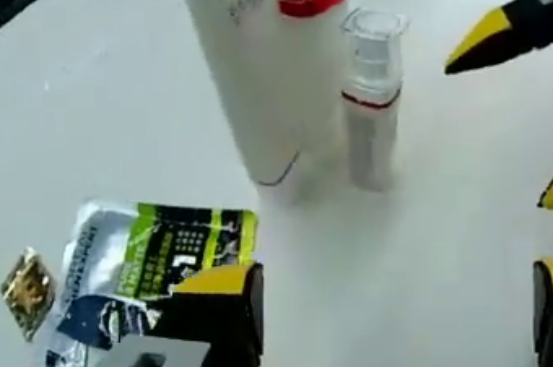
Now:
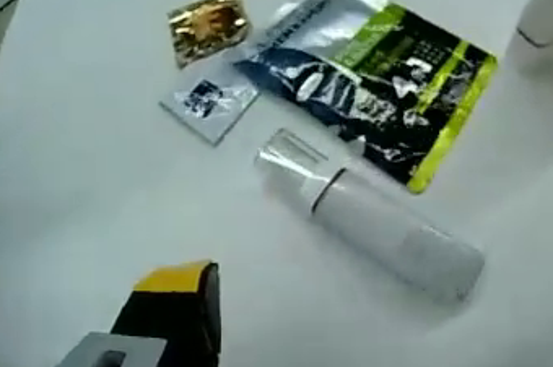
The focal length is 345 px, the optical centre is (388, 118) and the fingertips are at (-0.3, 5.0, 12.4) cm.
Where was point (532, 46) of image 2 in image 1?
[270, 186]
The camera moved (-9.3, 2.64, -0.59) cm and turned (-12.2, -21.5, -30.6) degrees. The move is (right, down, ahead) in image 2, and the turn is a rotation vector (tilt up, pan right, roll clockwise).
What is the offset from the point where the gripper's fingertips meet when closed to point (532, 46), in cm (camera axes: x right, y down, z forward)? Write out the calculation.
Match in image 1: (270, 186)
Lens distortion: too large to triangulate
Depth ≈ 21.7 cm
Right of the camera ≈ 9.9 cm
Down from the camera ≈ -5.0 cm
From the fingertips = (right, down, depth) - fingertips = (9.9, -5.0, 21.7) - (-0.3, 5.0, 12.4) = (10.2, -10.0, 9.3) cm
Between the fingers? no
